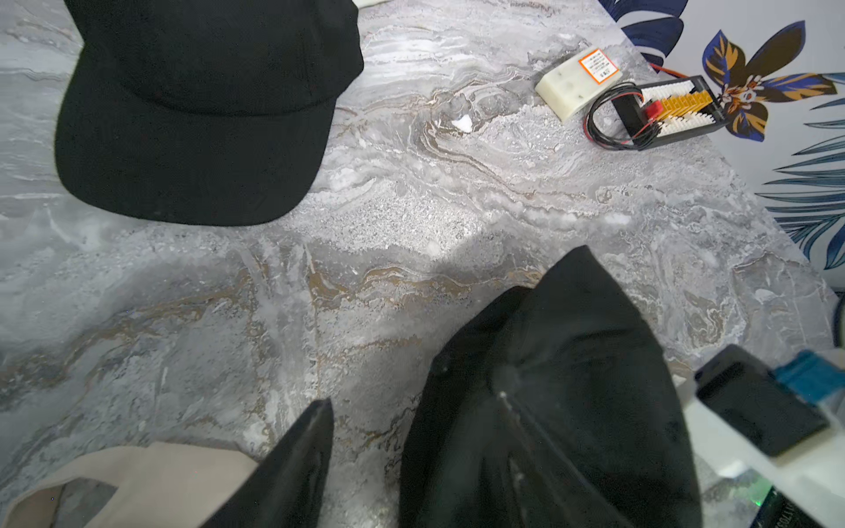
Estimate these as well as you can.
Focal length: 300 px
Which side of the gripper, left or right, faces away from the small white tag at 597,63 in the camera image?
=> Left
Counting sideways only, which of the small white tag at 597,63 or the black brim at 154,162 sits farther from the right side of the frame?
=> The black brim
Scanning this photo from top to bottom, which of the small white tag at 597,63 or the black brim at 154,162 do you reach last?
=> The black brim
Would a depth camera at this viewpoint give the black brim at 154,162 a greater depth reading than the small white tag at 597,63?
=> No
